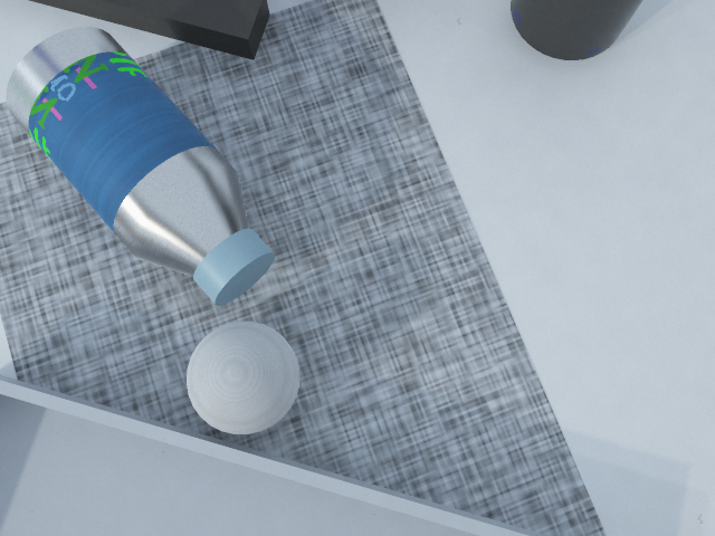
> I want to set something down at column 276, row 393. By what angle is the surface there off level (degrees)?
49
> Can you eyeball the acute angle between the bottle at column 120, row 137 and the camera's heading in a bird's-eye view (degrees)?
43
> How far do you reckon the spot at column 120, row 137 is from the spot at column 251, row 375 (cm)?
9.9
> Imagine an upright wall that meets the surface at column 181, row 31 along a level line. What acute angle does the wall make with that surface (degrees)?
0
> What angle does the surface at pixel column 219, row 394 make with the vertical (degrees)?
65
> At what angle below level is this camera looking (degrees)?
77
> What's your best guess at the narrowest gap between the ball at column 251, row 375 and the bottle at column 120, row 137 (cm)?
0.8
